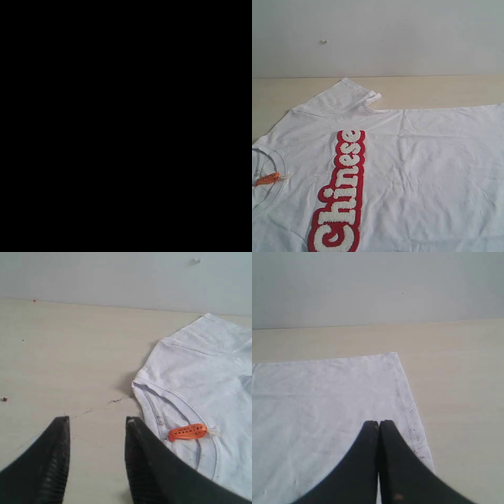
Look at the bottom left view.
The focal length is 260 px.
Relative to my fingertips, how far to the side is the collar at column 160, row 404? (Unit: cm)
right: 9.2 centimetres
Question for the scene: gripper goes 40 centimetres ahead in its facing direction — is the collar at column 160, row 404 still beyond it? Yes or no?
no
